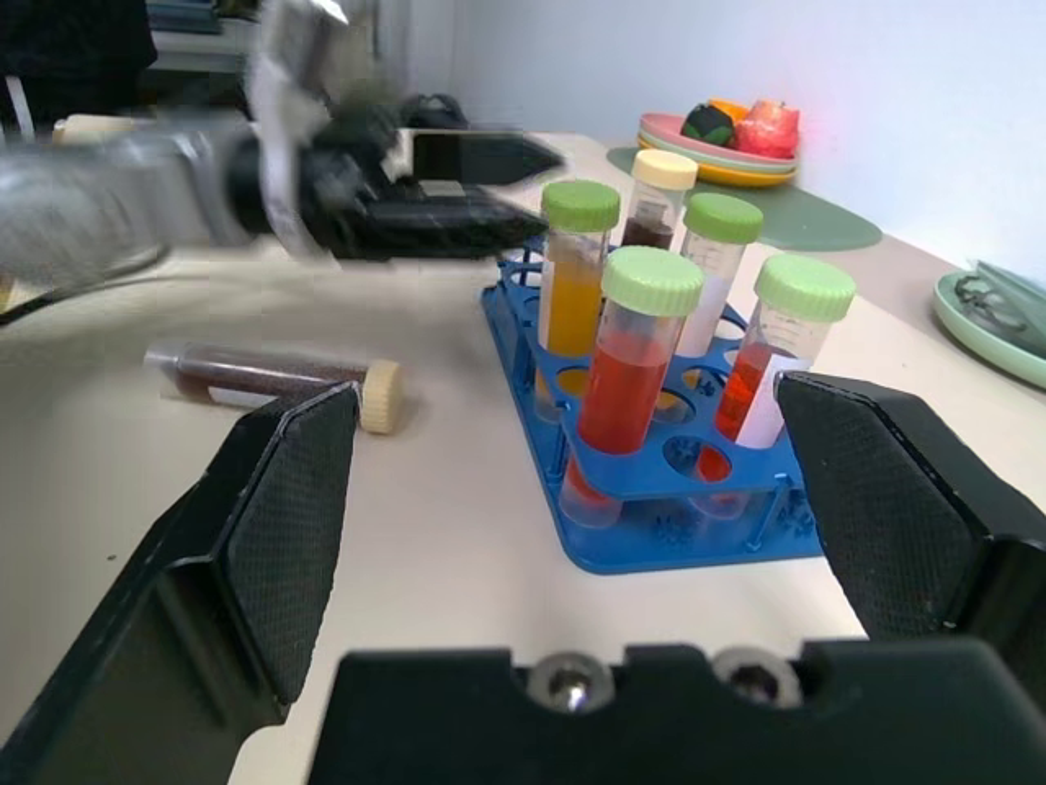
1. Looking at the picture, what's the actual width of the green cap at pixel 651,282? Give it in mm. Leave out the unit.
30
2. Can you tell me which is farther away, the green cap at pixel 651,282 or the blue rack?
blue rack
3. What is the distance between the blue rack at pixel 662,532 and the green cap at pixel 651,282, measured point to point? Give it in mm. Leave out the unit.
111
